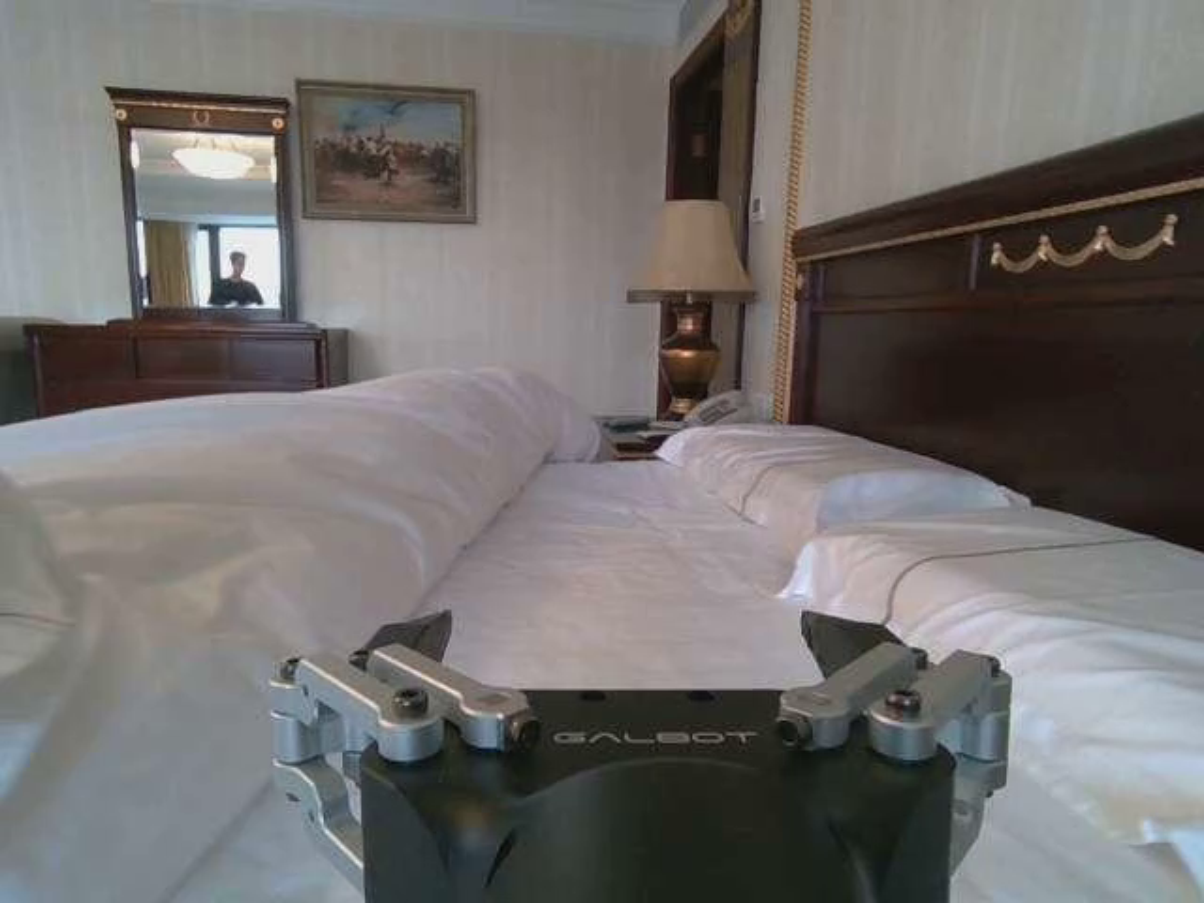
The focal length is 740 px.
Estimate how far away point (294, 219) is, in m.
3.402
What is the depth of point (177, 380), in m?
3.006
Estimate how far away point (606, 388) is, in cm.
378.2
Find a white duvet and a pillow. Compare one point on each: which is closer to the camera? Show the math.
White duvet: at (236, 531), depth ≈ 65.5 cm
Pillow: at (800, 480), depth ≈ 125.1 cm
Depths: 65.5 < 125.1
Answer: white duvet
